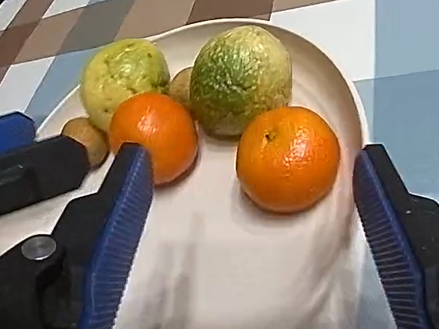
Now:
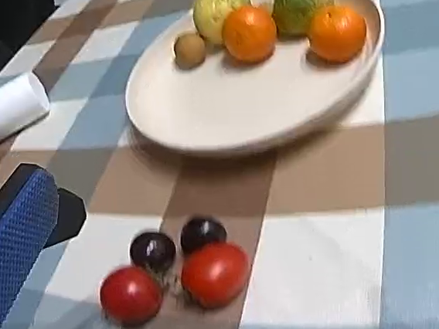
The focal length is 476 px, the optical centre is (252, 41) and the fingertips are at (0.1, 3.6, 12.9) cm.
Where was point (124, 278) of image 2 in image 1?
out of view
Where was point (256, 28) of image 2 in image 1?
[159, 137]
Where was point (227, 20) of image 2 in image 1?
[119, 114]
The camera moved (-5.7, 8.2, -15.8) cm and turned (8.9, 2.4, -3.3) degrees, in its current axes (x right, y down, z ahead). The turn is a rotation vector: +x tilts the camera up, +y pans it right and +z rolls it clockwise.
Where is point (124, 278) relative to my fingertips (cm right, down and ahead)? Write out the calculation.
Match in image 1: out of view, so can't triangulate
Estimated depth ~ 20.4 cm
Right of the camera ~ -6.2 cm
Down from the camera ~ 11.5 cm
Offset = (right, down, depth) - fingertips = (-6.2, 11.5, 20.4) - (0.1, 3.6, 12.9) = (-6.3, 7.9, 7.5) cm
Between the fingers? no
